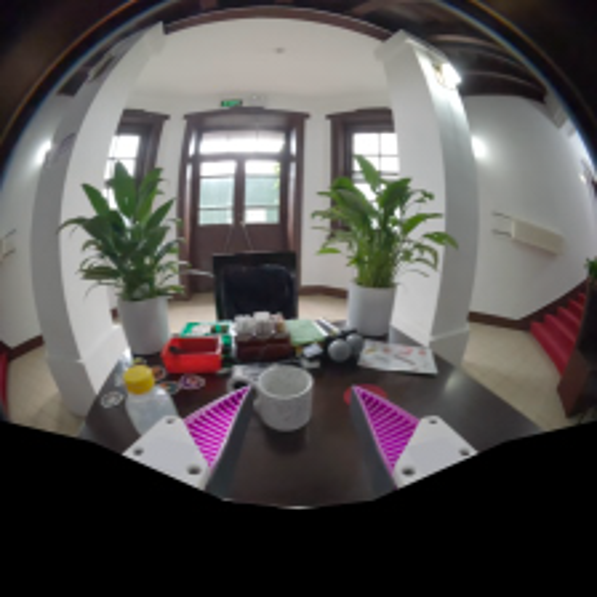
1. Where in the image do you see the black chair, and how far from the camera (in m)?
column 257, row 283, 1.1 metres
